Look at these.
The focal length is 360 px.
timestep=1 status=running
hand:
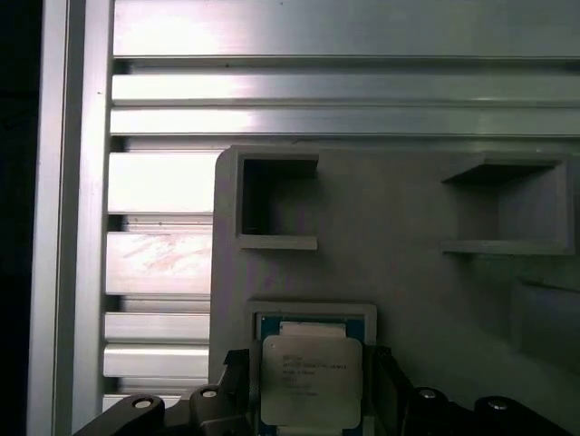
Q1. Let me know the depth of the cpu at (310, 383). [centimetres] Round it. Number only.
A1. 15

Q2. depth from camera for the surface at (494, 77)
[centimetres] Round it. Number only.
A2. 18

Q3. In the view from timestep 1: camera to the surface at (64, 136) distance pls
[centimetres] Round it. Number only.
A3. 18

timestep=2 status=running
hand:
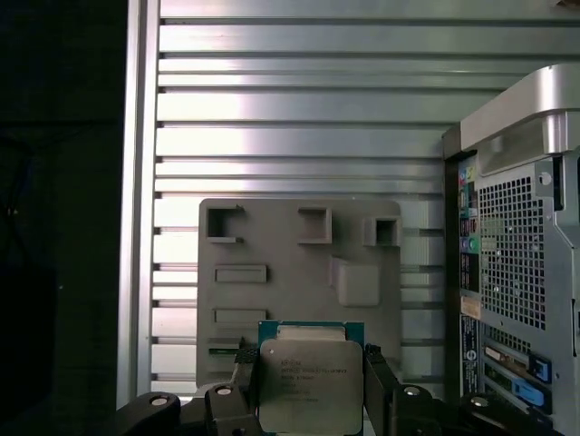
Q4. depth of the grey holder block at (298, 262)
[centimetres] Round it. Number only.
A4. 39

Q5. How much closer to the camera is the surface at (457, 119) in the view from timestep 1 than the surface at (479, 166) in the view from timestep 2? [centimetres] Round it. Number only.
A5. 16

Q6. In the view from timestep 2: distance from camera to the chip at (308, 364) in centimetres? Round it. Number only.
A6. 15

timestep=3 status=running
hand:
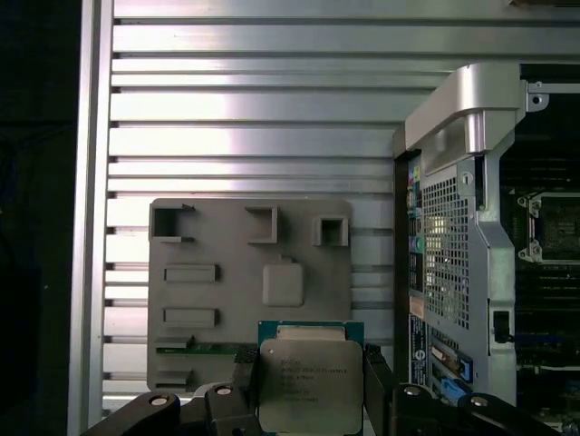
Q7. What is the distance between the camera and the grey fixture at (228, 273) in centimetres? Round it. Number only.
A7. 39

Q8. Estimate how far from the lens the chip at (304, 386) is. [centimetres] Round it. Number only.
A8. 15

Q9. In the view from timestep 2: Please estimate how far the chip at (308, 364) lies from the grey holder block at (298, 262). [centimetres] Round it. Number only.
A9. 24

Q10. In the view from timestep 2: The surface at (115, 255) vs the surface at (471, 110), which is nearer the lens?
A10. surface at (471, 110)

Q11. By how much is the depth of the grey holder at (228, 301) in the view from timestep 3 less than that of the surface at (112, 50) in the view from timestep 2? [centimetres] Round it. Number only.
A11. 87

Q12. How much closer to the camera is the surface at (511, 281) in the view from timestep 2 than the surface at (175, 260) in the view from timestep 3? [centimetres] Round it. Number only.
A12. 10

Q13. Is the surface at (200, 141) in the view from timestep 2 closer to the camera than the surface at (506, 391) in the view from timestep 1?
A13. nope

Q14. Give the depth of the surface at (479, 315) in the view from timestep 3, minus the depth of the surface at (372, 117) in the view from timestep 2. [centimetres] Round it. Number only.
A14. -17

